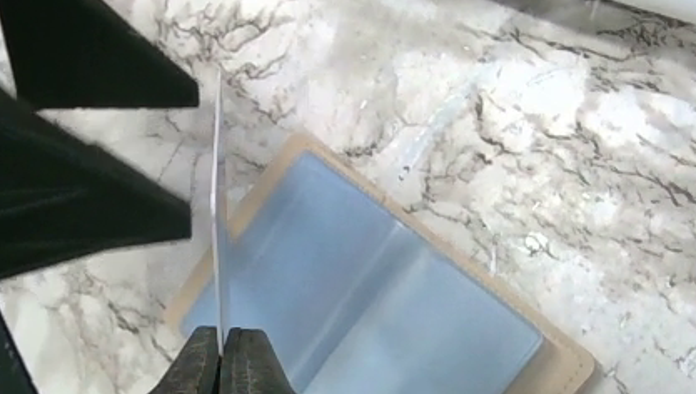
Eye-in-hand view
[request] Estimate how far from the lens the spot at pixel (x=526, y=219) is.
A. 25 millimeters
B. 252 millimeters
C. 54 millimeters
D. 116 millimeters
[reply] B. 252 millimeters
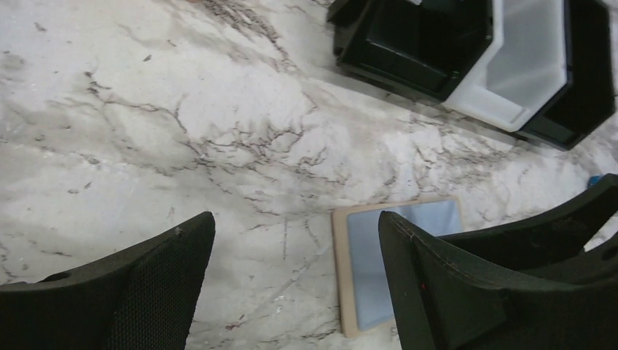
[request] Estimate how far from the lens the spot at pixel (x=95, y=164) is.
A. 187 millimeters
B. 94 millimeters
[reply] A. 187 millimeters
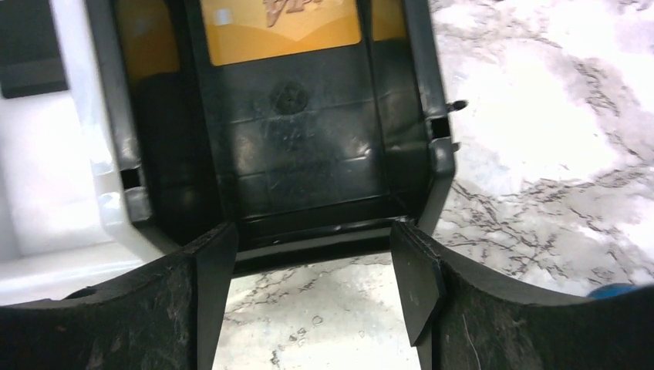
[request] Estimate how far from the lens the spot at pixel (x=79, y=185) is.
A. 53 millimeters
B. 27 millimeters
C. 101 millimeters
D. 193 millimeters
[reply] D. 193 millimeters
